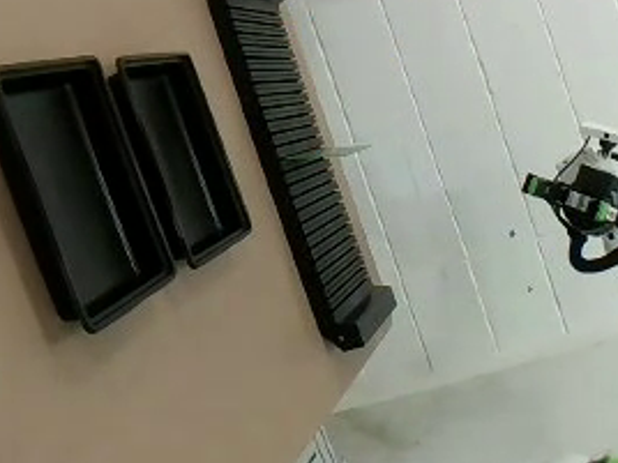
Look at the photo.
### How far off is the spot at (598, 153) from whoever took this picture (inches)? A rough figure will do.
Depth: 43 in.

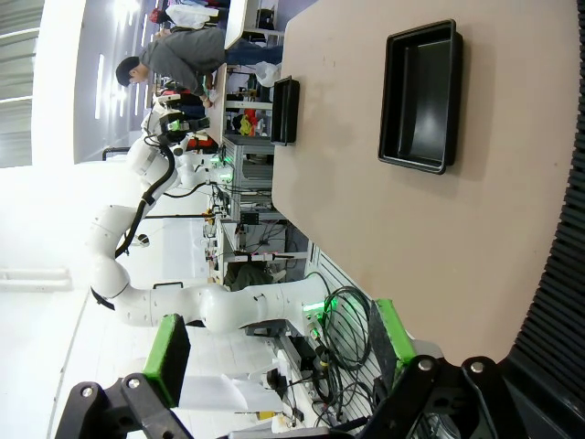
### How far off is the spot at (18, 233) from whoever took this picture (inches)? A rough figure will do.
Depth: 132 in.

